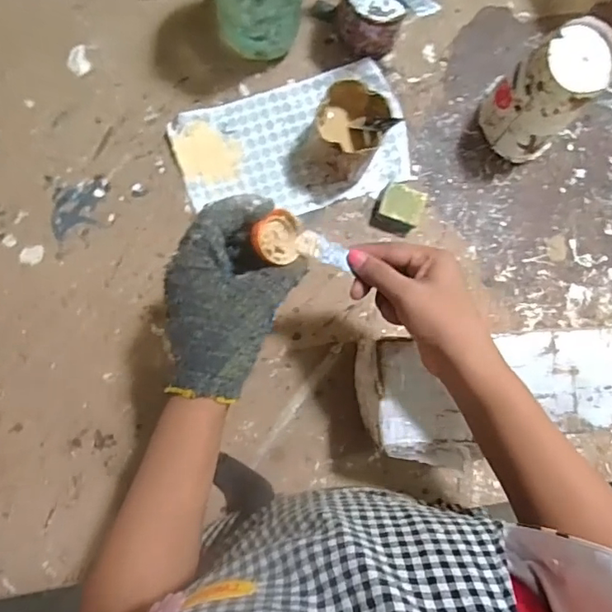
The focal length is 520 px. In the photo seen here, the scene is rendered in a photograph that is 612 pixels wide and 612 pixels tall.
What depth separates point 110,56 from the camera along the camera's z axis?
21.69 inches

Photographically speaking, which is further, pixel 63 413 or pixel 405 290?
pixel 63 413

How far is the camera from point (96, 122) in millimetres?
548

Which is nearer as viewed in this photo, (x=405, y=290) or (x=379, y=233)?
(x=405, y=290)

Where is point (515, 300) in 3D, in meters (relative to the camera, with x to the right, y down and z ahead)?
(0.230, -0.003, 0.553)

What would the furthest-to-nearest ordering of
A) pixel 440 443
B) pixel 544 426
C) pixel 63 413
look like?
pixel 63 413 → pixel 440 443 → pixel 544 426

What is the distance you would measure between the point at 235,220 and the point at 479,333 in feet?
0.624

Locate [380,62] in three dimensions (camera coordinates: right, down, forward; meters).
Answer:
(0.080, -0.243, 0.568)

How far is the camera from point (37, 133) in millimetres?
540

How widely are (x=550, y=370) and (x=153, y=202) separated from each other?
1.343 feet

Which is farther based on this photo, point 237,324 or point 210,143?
point 210,143

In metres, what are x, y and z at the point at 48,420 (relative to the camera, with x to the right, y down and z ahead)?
(-0.253, 0.118, 0.525)

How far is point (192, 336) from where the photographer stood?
0.370 m

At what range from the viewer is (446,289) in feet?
1.225

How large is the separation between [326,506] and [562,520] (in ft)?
0.550

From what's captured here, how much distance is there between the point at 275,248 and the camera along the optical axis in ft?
1.299

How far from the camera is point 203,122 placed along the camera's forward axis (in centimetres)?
54.7

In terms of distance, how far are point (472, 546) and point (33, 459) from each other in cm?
43.7

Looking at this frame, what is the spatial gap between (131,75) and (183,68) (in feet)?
0.165

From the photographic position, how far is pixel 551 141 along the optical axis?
0.570 m

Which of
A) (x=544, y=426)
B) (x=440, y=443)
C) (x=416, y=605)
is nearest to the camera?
(x=416, y=605)

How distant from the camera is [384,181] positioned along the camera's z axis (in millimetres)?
552

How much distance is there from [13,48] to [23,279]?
0.213 metres
